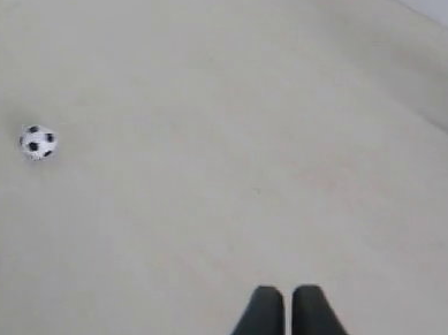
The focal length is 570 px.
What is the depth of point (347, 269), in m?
0.509
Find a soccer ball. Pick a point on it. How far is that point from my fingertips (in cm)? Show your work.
Where the fingertips would meet: at (294, 325), depth ≈ 12.0 cm
Soccer ball: at (38, 141), depth ≈ 59.2 cm
Ahead = object depth - fingertip depth = 59.2 - 12.0 = 47.2 cm
Right of the fingertips ≈ -26.7 cm
Down from the fingertips ≈ -6.7 cm
Straight-line distance = sqrt(ahead^2 + right^2 + down^2) = sqrt(47.2^2 + (-26.7)^2 + (-6.7)^2) = 54.6 cm
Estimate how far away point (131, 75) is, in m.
0.706
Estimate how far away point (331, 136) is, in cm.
63.3
